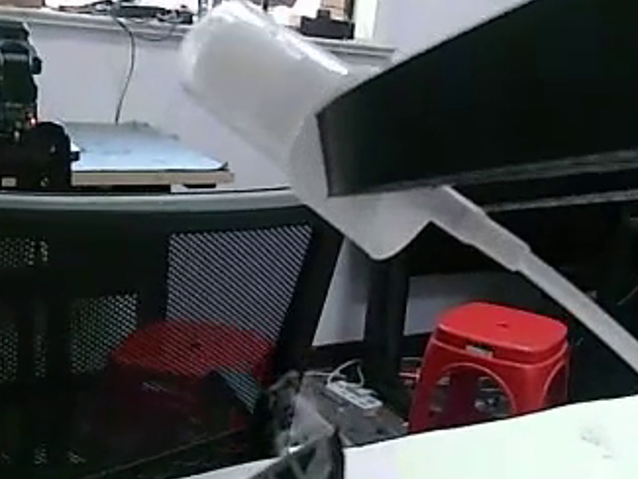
camera range to the surface at column 470, row 370 = 1735 millimeters.
distance camera to the surface at column 393, row 425 = 2066 millimeters.
the surface at column 85, row 216 distance from viewpoint = 566 millimeters.
sensor-to-surface at column 487, row 442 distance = 671 millimeters.
